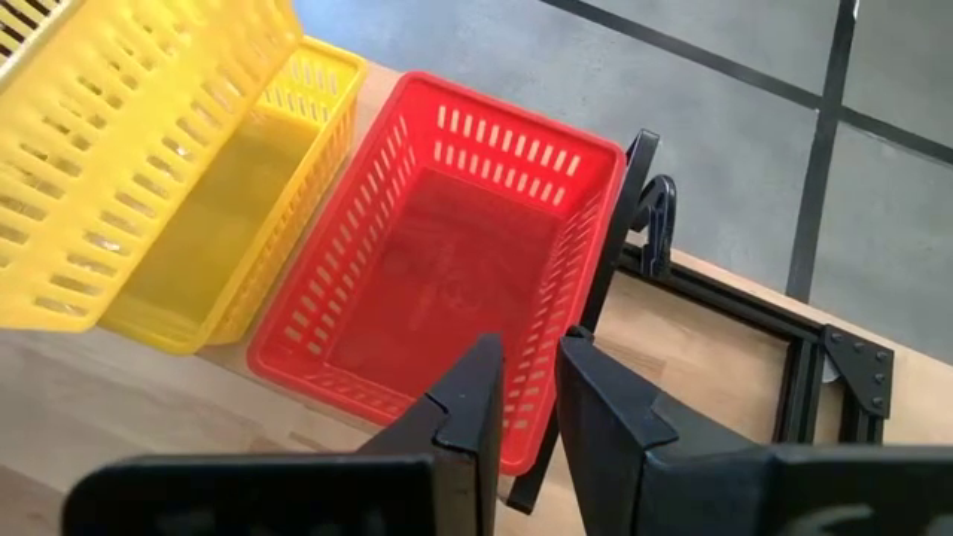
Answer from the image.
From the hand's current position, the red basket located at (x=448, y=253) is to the left.
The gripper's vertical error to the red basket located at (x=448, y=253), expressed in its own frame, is 1.1 in down.
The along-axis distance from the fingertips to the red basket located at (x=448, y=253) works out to 5.9 in.
